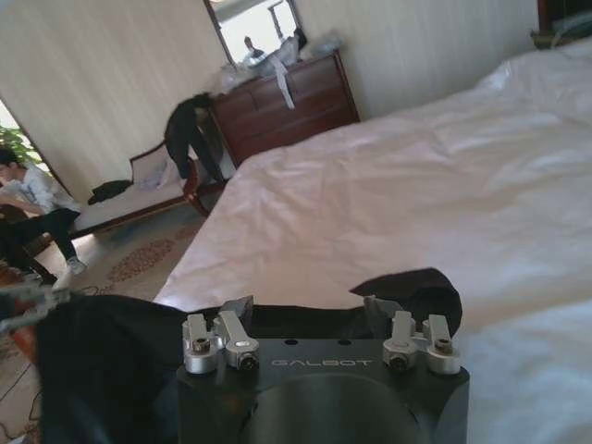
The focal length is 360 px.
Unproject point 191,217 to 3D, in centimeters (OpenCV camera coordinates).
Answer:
(-92.8, -6.6, 338.4)

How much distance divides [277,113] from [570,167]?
2.55 metres

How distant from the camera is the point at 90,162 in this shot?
3891 mm

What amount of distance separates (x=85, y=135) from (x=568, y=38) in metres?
4.03

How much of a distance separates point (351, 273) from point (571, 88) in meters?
0.78

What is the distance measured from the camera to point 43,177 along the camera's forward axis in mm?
3154

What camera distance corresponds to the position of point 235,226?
3.436 feet

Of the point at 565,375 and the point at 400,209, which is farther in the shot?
the point at 400,209

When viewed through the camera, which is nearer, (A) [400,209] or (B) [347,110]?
(A) [400,209]

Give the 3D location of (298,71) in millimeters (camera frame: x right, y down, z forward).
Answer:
(55, -1203, 2829)

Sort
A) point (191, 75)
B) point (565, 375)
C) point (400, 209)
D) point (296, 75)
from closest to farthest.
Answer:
point (565, 375), point (400, 209), point (296, 75), point (191, 75)

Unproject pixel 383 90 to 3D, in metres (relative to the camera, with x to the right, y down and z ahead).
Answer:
(0.838, -1.226, 3.278)

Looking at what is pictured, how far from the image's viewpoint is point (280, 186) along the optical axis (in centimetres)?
122.5

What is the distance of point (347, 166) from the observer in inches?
45.27

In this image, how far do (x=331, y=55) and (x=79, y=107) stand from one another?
8.569 ft

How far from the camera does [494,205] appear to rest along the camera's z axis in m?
0.66

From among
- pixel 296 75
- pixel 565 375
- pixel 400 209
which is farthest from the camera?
pixel 296 75

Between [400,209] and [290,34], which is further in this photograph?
[290,34]

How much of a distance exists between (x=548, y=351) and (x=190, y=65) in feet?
11.75

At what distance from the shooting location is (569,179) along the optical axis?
637 millimetres

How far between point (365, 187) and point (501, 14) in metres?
2.98

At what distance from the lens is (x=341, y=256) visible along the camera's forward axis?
697 millimetres

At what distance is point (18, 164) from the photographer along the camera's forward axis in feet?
10.07
